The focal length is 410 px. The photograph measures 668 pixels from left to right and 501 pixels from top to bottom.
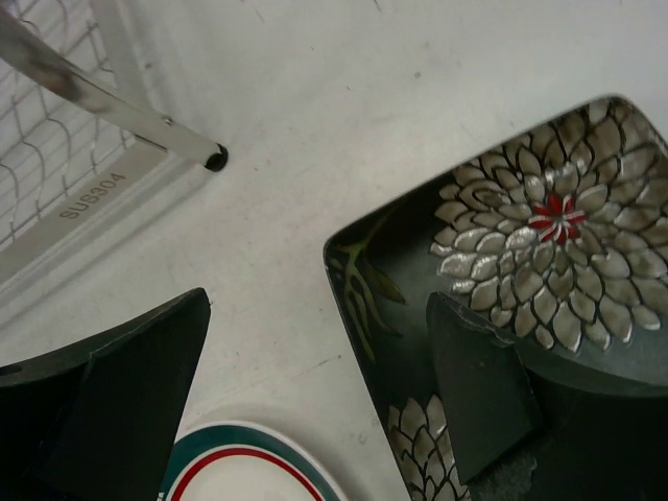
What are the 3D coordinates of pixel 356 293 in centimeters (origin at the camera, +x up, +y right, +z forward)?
(-2.4, 1.4, 26.1)

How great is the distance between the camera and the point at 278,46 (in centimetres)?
33.1

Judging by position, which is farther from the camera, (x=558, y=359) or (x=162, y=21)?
(x=162, y=21)

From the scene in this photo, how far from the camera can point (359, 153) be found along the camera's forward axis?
11.52 inches

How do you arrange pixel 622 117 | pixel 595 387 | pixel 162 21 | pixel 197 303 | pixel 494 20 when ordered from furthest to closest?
1. pixel 162 21
2. pixel 494 20
3. pixel 622 117
4. pixel 197 303
5. pixel 595 387

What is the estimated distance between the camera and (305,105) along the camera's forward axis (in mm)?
315

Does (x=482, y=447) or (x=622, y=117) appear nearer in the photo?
(x=482, y=447)

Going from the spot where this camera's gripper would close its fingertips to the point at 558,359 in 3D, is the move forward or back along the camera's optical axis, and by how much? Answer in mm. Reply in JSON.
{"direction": "back", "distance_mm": 62}

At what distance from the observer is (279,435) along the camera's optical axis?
268 millimetres

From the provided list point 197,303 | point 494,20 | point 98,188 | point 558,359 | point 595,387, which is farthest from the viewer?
point 98,188

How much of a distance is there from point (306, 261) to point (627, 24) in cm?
24.3

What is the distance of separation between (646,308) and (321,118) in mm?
236

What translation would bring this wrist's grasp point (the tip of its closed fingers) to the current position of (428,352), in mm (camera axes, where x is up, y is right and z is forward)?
(-42, 63, 99)

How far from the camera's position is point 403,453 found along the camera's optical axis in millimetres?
233

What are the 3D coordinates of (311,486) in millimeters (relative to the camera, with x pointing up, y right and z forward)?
(-153, -15, 269)

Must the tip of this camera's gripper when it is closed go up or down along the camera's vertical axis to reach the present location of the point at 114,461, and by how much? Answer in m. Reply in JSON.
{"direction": "down", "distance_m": 0.028}

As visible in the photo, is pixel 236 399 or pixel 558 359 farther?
pixel 236 399

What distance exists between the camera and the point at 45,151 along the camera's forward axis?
1.228 ft

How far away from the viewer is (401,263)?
259mm

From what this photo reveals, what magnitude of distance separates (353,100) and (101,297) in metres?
0.292

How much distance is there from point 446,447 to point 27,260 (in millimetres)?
362

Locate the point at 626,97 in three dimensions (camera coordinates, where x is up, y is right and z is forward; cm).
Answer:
(9.0, 16.6, 22.9)

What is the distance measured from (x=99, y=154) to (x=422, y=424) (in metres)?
0.327

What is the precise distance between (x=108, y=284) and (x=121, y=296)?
2.2 cm

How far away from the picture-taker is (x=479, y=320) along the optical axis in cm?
11.4

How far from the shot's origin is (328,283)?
29.2 centimetres

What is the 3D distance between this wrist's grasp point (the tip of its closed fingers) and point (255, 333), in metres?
0.177
